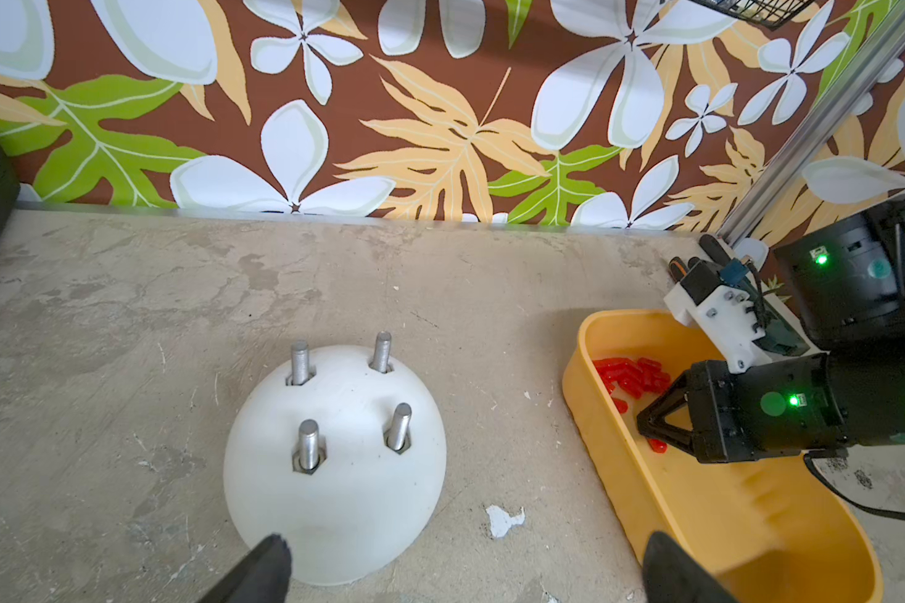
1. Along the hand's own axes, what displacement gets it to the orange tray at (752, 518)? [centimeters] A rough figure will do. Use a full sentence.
Using the gripper's own axes, the move from the fingertips to the orange tray at (752, 518) is 24 cm right, 21 cm down and 18 cm forward.
